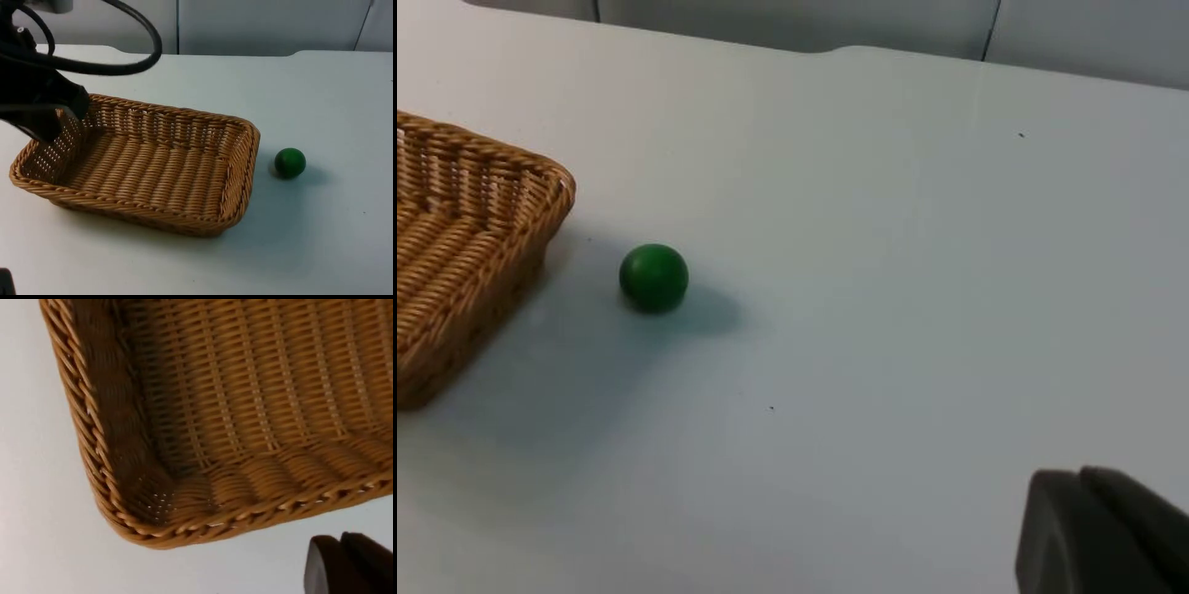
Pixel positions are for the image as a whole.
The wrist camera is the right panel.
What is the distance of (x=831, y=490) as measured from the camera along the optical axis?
16.78 inches

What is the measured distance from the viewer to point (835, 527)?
0.412m

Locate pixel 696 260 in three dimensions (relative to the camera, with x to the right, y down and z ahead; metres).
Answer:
(-0.068, -0.042, 0.539)

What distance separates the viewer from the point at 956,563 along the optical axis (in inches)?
15.91

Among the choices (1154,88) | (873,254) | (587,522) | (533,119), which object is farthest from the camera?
(1154,88)

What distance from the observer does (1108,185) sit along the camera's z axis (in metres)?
0.627

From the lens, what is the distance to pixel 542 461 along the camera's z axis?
1.399ft

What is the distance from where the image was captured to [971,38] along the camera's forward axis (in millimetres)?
760

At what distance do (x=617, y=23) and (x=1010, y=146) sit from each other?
42.7cm

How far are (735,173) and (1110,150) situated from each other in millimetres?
327

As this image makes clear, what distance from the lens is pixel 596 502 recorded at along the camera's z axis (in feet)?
1.353

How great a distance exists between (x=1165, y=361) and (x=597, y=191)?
42.3cm

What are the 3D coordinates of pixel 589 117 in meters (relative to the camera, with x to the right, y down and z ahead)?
(-0.171, -0.169, 0.641)

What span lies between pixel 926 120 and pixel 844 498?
0.382 metres

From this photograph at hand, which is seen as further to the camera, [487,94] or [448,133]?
[487,94]

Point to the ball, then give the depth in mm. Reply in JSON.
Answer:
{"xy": [654, 277], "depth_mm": 479}

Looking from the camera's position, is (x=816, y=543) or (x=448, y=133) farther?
(x=448, y=133)

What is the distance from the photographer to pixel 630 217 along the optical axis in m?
0.563
